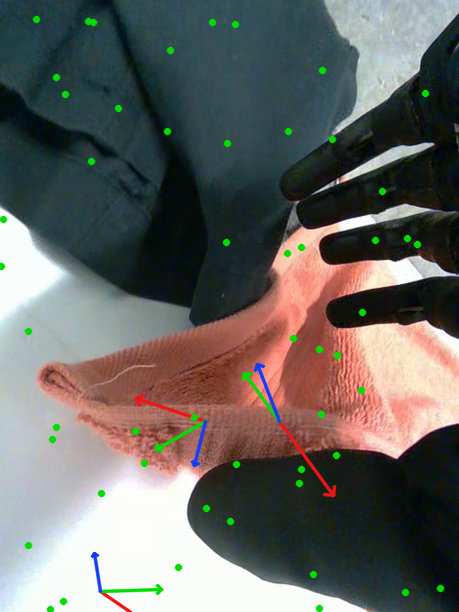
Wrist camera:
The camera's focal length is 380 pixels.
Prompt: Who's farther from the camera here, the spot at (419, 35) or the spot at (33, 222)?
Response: The spot at (419, 35).

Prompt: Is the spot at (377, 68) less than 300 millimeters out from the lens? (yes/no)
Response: No.

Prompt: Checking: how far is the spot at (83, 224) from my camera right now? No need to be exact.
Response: 150 millimeters.

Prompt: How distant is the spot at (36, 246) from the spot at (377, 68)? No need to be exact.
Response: 546 millimeters.

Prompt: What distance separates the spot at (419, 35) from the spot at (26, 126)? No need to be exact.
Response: 539 millimeters.

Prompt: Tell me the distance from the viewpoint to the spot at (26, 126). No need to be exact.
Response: 141 millimeters.

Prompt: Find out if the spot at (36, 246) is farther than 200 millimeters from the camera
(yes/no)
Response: No.

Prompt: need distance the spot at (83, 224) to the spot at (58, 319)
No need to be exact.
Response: 39 millimeters.

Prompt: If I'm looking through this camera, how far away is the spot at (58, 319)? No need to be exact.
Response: 140 millimeters.

